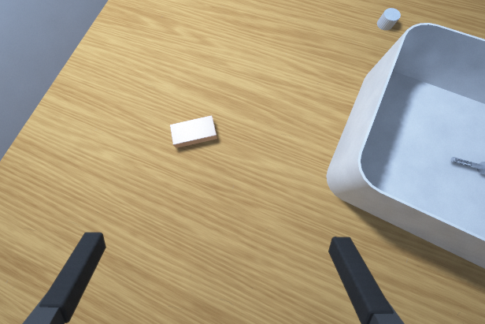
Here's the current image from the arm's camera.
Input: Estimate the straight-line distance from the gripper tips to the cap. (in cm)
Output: 39.5cm
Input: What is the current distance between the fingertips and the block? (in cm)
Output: 21.6cm
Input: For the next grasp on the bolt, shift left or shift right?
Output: Right
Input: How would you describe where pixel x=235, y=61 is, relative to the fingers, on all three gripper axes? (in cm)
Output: 2.3cm right, 3.6cm up, 29.8cm forward
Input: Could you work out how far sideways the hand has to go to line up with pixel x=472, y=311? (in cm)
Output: 26.0cm right
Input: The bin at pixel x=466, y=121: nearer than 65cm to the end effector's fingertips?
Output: Yes
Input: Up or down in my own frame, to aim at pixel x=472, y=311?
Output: Down
